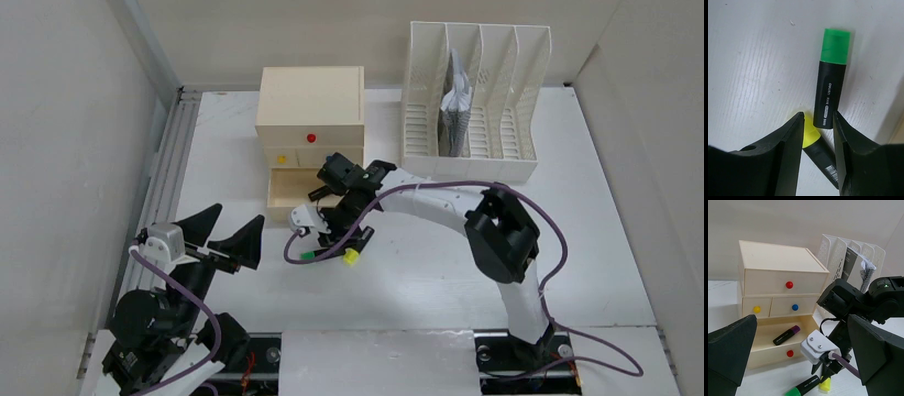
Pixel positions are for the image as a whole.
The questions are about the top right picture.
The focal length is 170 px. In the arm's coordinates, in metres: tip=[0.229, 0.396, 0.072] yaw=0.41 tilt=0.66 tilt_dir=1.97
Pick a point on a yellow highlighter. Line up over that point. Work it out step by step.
Yellow highlighter: pixel (810, 137)
Spot straight below the gripper: (819, 104)
Error right in the image: about -0.011 m
Error up in the image: about -0.037 m
Image right, in the arm's axes = (cos(yaw), sin(yaw)) = (cos(0.41), sin(0.41)) = (0.917, 0.399)
Image up, in the arm's axes = (-sin(yaw), cos(yaw)) = (-0.399, 0.917)
Move = error right * image right + error up * image up = -0.011 * (0.917, 0.399) + (-0.037) * (-0.399, 0.917) = (0.005, -0.038) m
Target = tip + move = (0.229, 0.396) + (0.005, -0.038) = (0.234, 0.358) m
Length of the move = sqrt(0.005^2 + (-0.038)^2) = 0.038 m
Lined up to begin with (within 0.02 m)? 0.038 >= 0.02, so no
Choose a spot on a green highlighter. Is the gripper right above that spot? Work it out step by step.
Green highlighter: pixel (830, 79)
Spot straight below the gripper: (819, 104)
Error right in the image: about 0.012 m
Error up in the image: about 0.028 m
Image right, in the arm's axes = (cos(yaw), sin(yaw)) = (cos(0.41), sin(0.41)) = (0.917, 0.399)
Image up, in the arm's axes = (-sin(yaw), cos(yaw)) = (-0.399, 0.917)
Move = error right * image right + error up * image up = 0.012 * (0.917, 0.399) + 0.028 * (-0.399, 0.917) = (0.000, 0.030) m
Target = tip + move = (0.229, 0.396) + (0.000, 0.030) = (0.229, 0.426) m
Length of the move = sqrt(0.000^2 + 0.030^2) = 0.030 m
Lined up (within 0.02 m)? 0.030 >= 0.02, so no
